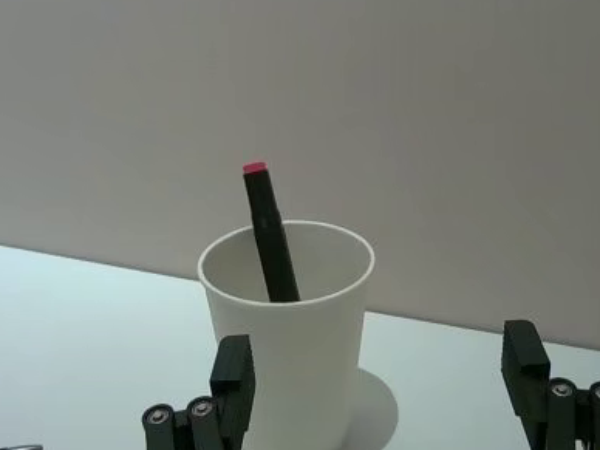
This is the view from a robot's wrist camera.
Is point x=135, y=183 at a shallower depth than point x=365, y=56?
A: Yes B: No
B
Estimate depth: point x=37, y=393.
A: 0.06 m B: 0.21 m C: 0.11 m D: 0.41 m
D
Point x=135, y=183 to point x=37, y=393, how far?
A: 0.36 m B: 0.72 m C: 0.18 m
C
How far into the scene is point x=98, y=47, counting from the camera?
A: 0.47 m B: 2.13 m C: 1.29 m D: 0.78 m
A
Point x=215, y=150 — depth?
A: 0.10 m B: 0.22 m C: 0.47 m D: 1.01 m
C
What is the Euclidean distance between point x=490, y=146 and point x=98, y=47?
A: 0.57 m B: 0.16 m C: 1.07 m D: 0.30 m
D
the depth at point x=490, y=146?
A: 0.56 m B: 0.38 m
B
